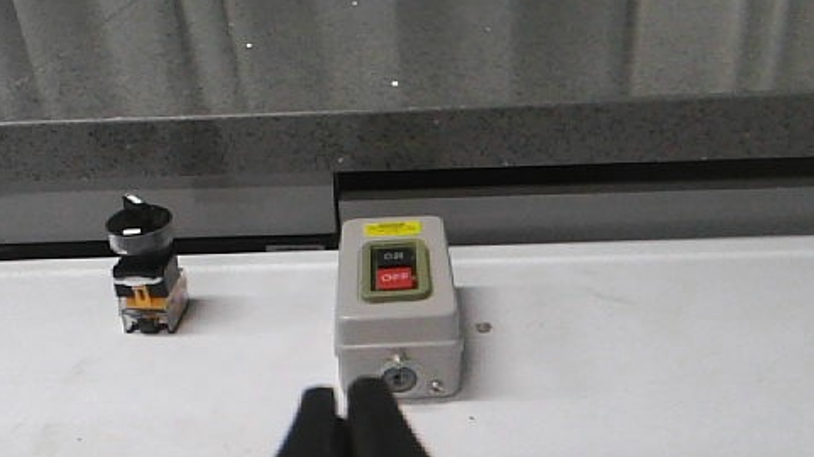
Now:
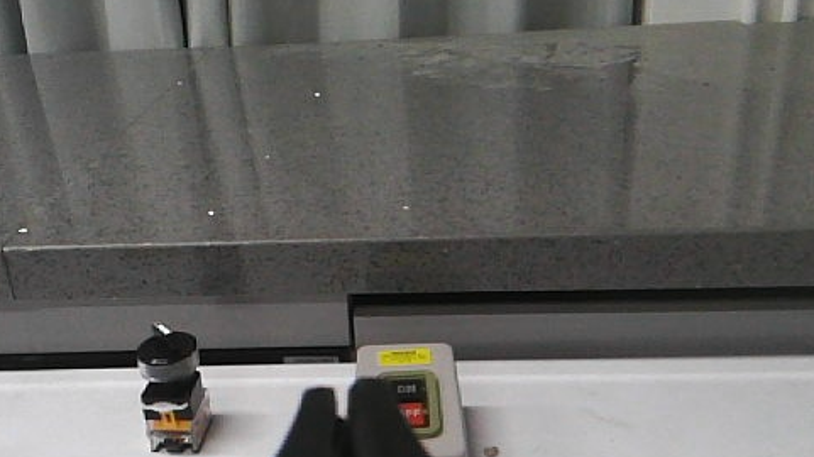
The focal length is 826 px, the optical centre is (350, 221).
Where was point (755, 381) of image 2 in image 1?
[762, 259]
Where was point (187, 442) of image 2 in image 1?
[162, 322]
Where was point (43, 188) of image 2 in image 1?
[9, 74]
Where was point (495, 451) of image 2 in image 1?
[487, 326]
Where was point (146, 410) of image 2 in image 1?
[117, 285]
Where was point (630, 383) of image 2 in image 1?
[629, 263]
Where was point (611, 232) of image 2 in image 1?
[613, 100]
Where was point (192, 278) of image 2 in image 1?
[166, 156]
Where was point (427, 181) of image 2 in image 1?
[417, 62]
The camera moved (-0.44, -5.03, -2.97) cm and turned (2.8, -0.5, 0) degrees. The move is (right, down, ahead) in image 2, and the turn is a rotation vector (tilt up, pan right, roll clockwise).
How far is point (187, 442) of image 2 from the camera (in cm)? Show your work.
In image 1: (162, 322)
Lens distortion: small
Without the rotation = (162, 322) rotated by (-2.8, 0.5, 0) degrees = (168, 363)
Shift in y = 363 − 442 = -79 px
Pixels from centre = 363 − 221 = 142 px
Depth = (focal length × move down − pixels from centre × move ahead) ÷ shift = (826 × (-5.03) − 142 × (-2.97)) ÷ (-79) = (-4154.78 − (-421.74)) ÷ (-79) = -3733.04 ÷ (-79) = 47.3 cm
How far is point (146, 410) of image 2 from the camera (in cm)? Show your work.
In image 1: (117, 285)
Lens distortion: small
Without the rotation = (117, 285) rotated by (-2.8, 0.5, 0) degrees = (124, 326)
Shift in y = 326 − 410 = -84 px
Pixels from centre = 326 − 221 = 105 px
Depth = (focal length × move down − pixels from centre × move ahead) ÷ shift = (826 × (-5.03) − 105 × (-2.97)) ÷ (-84) = (-4154.78 − (-311.85)) ÷ (-84) = -3842.93 ÷ (-84) = 45.7 cm
